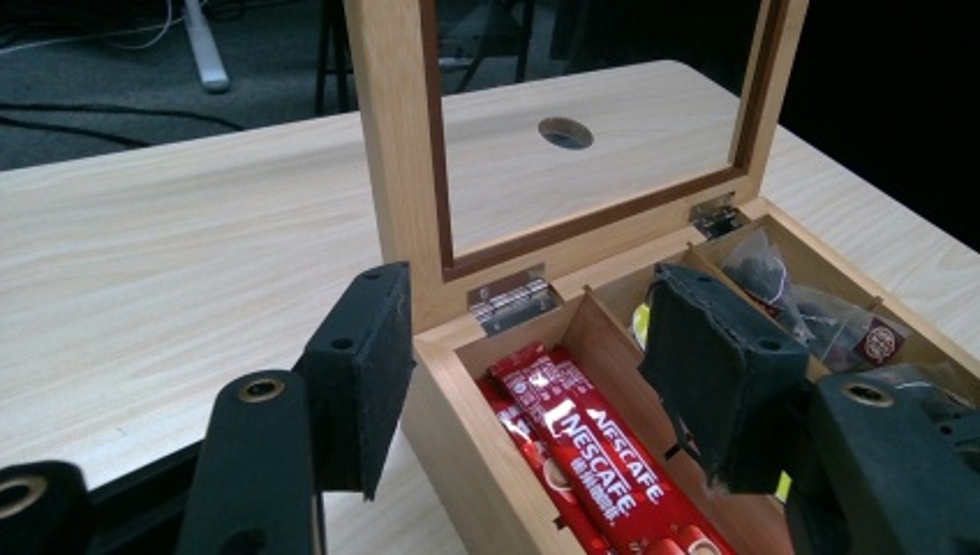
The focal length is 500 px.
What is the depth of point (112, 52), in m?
1.493
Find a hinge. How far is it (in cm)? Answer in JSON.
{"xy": [511, 299], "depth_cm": 20.6}
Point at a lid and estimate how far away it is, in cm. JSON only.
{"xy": [671, 139], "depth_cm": 24.2}
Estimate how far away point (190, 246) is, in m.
0.287
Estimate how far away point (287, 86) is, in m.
1.538
